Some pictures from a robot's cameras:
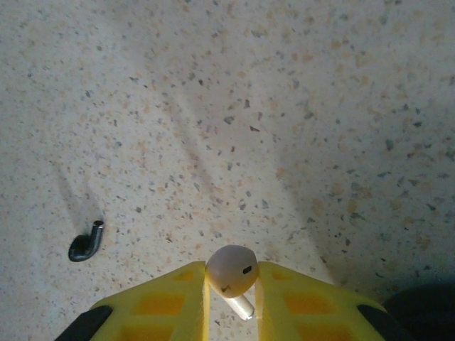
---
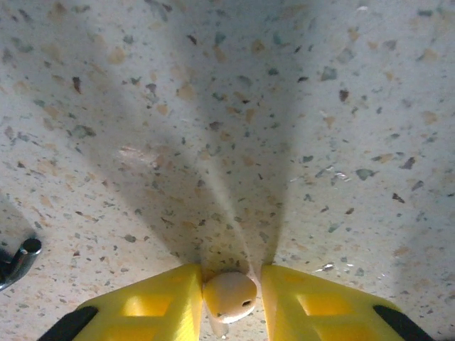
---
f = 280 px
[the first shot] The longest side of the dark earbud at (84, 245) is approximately 2.7 centimetres.
